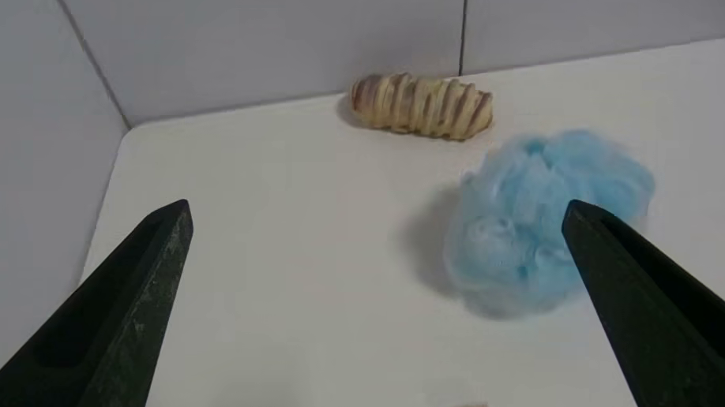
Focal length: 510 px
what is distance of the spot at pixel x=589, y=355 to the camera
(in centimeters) 36.4 cm.
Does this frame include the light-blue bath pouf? Yes.
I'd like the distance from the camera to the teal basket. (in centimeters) I can't answer that: there isn't a teal basket in the photo.
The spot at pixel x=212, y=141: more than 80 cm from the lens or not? No.
